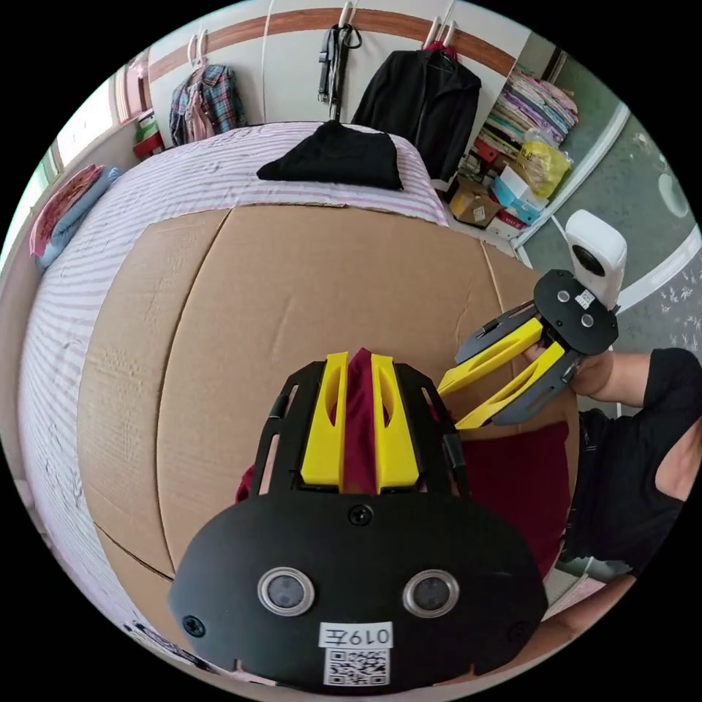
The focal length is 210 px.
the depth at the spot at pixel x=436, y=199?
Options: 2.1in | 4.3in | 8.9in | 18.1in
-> 18.1in
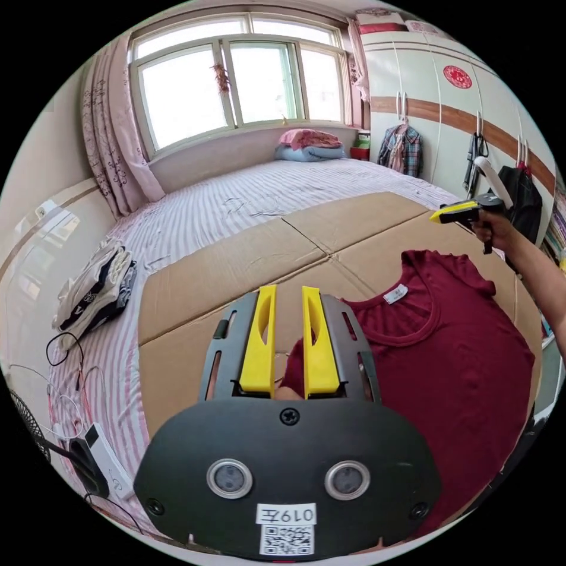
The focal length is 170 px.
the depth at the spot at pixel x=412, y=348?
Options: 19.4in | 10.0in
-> 10.0in
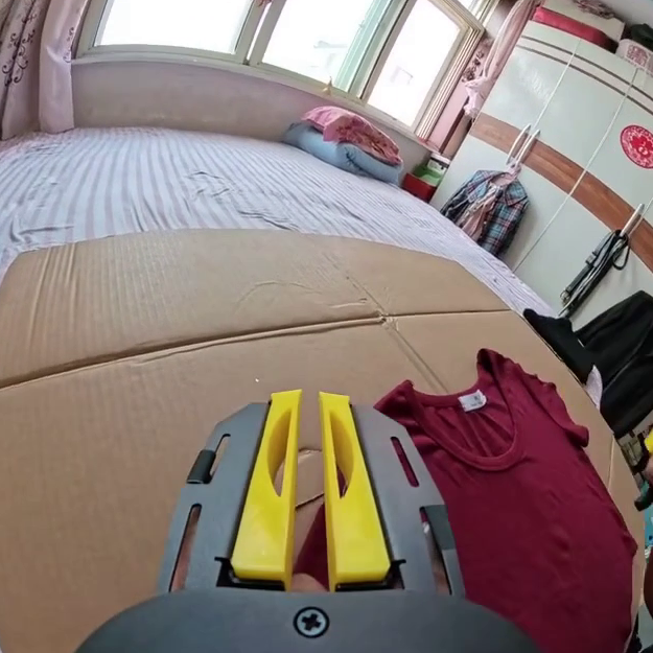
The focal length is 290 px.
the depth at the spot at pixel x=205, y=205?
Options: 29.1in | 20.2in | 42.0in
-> 29.1in
